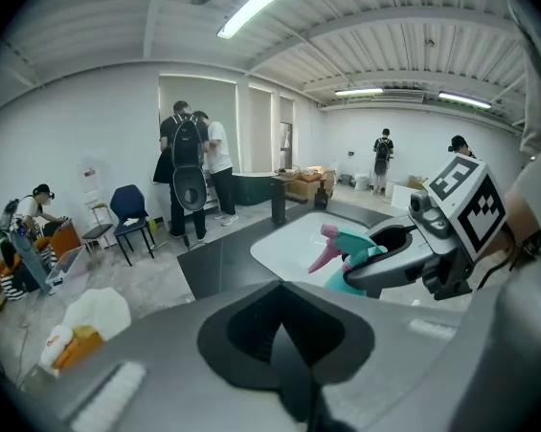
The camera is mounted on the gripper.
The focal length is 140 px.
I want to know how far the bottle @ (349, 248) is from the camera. 15.3 centimetres.
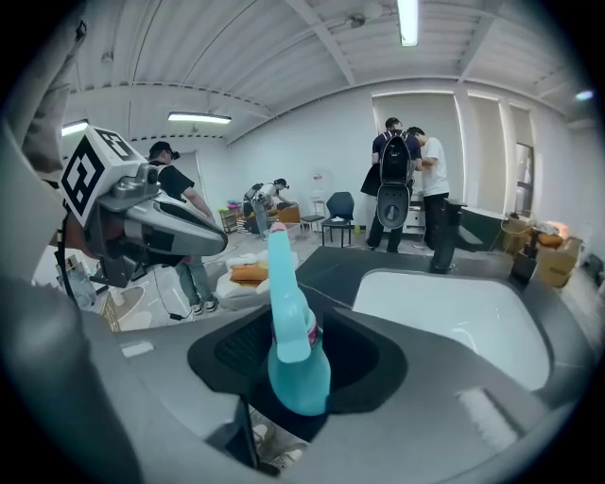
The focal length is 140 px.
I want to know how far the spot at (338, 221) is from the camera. 196.0 centimetres.
